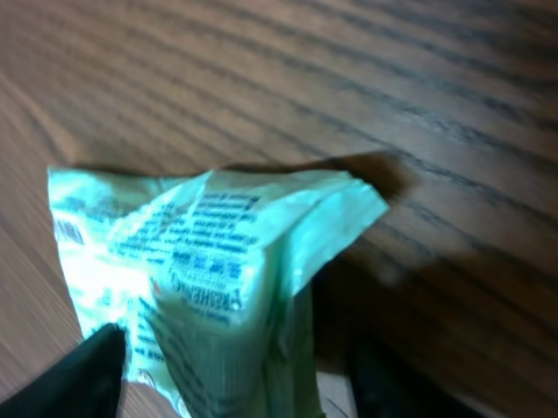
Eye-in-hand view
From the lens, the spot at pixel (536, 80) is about 2.9 in away.
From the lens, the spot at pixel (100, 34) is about 4.7 in away.
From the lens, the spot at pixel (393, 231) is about 3.6 in away.
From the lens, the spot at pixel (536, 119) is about 2.9 in away.
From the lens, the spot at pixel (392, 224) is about 3.6 in away.
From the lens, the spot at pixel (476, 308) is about 3.4 in away.
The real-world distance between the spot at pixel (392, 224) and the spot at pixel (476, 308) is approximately 1.0 in.
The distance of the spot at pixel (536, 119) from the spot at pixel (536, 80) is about 0.3 in.
